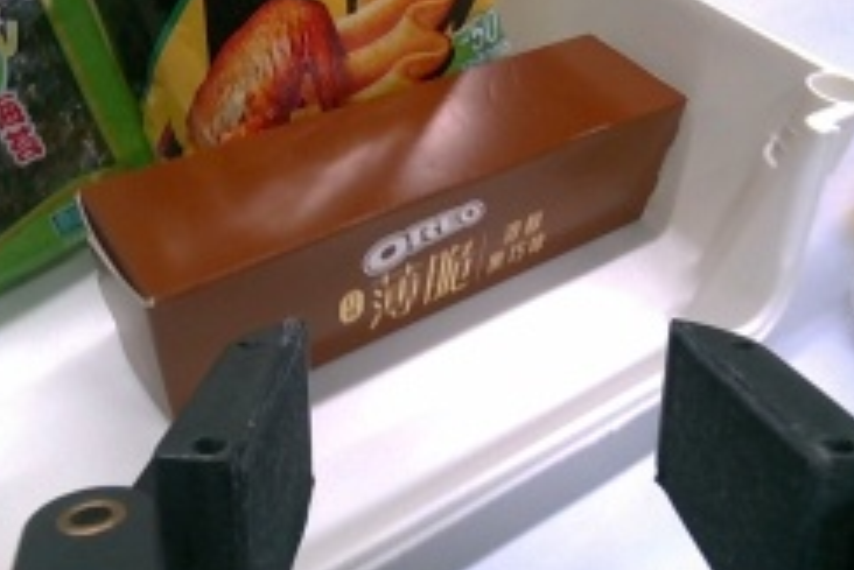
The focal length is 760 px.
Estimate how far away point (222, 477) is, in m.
0.071
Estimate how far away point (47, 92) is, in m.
0.231
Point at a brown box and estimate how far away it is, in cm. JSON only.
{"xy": [344, 222], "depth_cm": 19.4}
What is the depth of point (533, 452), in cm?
18.3
